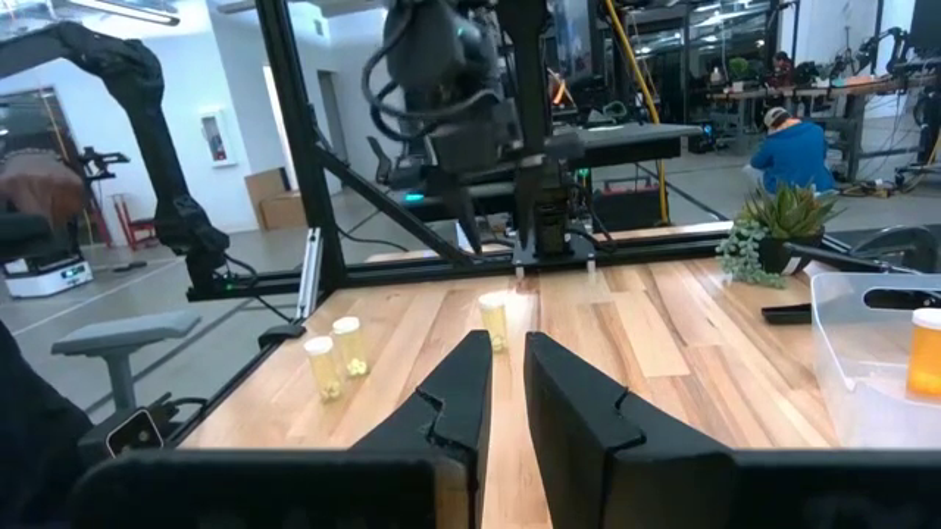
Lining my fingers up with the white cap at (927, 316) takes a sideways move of 0.321 m to the right.
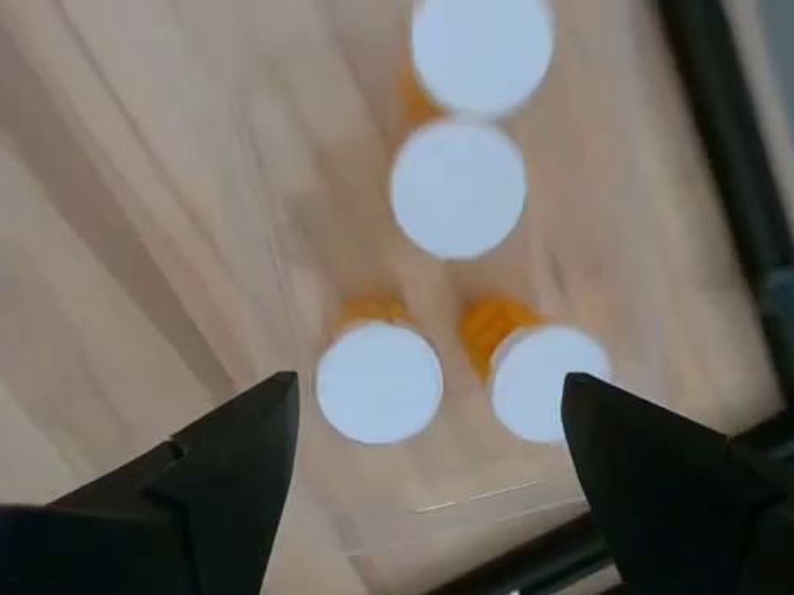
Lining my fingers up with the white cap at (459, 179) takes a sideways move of 0.013 m to the right.
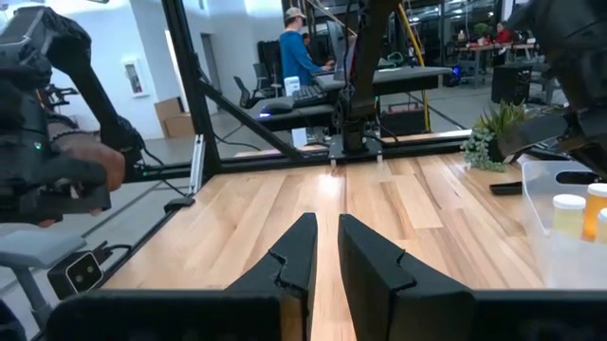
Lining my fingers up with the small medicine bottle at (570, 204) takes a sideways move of 0.278 m to the right.
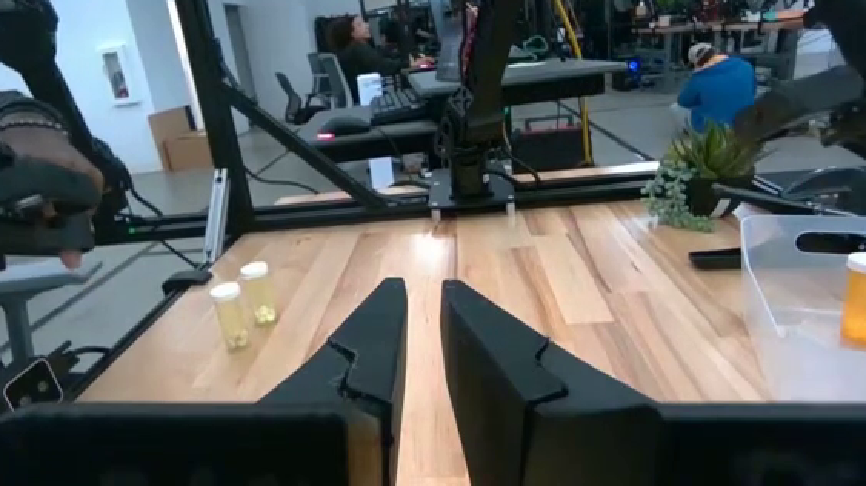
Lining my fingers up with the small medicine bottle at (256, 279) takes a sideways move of 0.138 m to the left.
